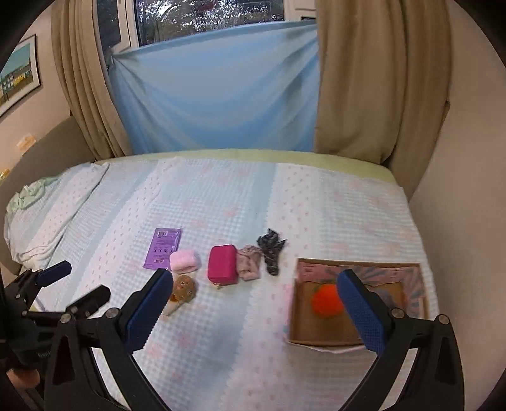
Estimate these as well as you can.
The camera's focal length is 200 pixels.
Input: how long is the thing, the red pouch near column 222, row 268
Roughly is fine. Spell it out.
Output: ten centimetres
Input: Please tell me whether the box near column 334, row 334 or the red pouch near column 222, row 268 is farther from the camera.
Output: the red pouch
